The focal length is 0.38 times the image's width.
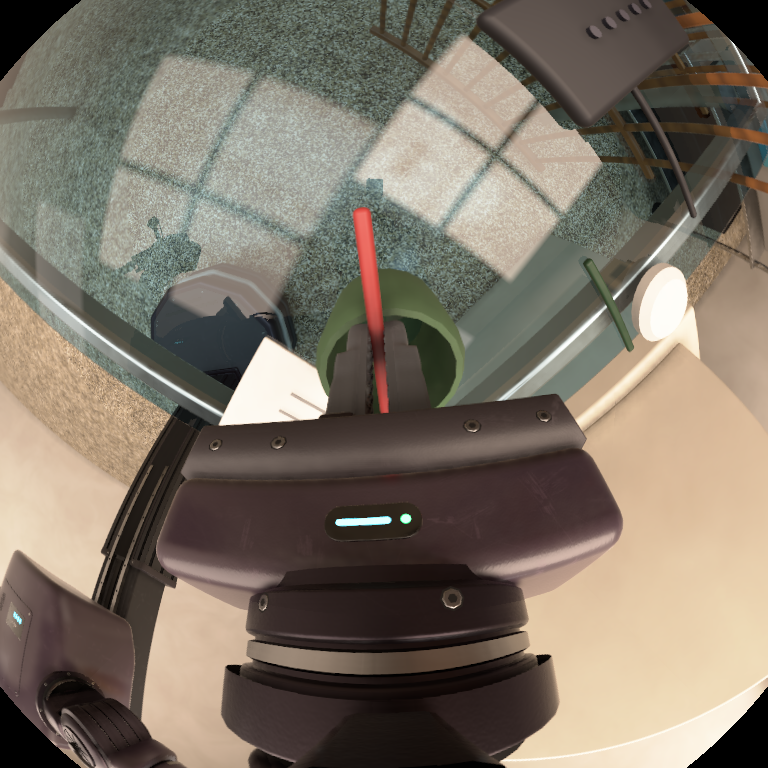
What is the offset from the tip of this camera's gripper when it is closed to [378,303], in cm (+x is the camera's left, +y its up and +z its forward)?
(-0.1, 1.4, -2.2)

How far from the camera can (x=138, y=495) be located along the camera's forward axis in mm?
479

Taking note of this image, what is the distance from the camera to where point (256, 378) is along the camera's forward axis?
0.268 meters

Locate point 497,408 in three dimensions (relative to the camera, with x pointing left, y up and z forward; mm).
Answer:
(-31, -7, 75)

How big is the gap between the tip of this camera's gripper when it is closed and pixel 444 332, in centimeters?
3.7

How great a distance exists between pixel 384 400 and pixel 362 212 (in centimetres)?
10.6

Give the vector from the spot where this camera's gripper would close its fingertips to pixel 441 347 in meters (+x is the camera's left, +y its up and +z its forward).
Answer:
(-0.045, 0.001, 0.050)

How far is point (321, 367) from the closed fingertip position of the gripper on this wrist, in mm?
39

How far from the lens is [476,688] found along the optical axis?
23mm

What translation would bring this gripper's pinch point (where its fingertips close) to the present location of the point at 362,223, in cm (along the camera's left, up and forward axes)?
(0.6, 4.5, -4.6)

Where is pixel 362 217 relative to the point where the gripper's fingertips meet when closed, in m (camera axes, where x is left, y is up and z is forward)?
(0.006, 0.047, -0.048)

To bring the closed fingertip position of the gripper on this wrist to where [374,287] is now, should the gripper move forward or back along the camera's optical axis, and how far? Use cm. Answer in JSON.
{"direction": "back", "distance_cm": 2.8}

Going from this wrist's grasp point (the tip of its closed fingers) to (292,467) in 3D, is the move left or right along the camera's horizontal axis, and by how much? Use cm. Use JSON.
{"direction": "left", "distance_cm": 1.9}

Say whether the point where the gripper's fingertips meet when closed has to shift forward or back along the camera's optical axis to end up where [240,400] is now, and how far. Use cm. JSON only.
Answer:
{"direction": "forward", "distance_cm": 12.2}

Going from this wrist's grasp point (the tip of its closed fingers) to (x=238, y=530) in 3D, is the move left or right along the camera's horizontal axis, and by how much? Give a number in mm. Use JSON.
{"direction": "left", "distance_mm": 28}

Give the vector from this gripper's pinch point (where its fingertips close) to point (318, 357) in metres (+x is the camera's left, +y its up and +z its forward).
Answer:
(0.036, -0.010, 0.012)

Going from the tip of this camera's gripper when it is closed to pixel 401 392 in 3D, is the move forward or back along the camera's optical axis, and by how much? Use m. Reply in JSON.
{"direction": "back", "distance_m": 0.057}

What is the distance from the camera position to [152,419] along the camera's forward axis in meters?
1.354
